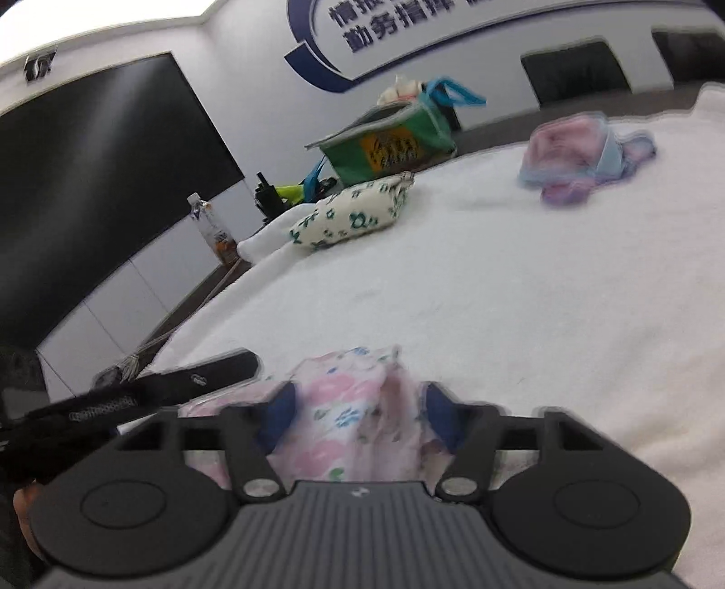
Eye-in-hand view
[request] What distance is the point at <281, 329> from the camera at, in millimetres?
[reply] around 347 mm
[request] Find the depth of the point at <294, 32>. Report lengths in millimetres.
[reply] around 1990 mm
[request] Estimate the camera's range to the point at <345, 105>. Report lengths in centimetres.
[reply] around 231.2 cm
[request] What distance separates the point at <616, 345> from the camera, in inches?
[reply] around 5.6 in
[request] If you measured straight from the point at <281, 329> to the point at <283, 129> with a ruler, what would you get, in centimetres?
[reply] around 274.5 cm
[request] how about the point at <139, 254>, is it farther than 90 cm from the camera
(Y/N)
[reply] Y
